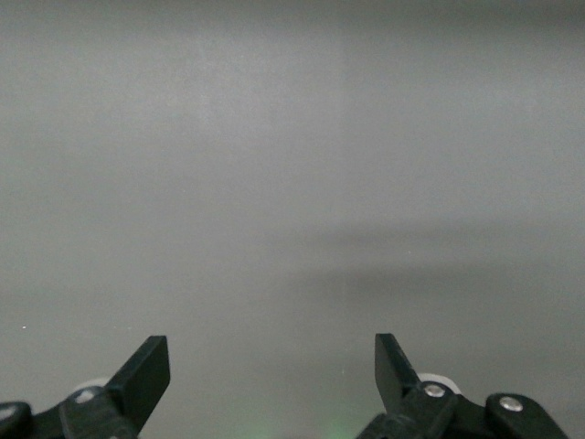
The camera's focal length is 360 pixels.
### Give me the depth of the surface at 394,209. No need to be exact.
The depth is 0.57 meters.

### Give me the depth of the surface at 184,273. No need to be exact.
The depth is 0.60 meters.

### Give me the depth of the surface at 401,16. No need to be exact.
The depth is 0.51 meters.

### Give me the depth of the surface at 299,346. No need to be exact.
The depth is 0.63 meters.

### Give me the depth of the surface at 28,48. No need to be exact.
The depth is 0.53 meters.

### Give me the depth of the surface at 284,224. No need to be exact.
The depth is 0.58 meters.

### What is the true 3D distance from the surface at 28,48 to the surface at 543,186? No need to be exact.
Straight line: 0.82 meters.

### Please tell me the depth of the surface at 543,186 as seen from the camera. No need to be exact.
Looks like 0.56 meters.

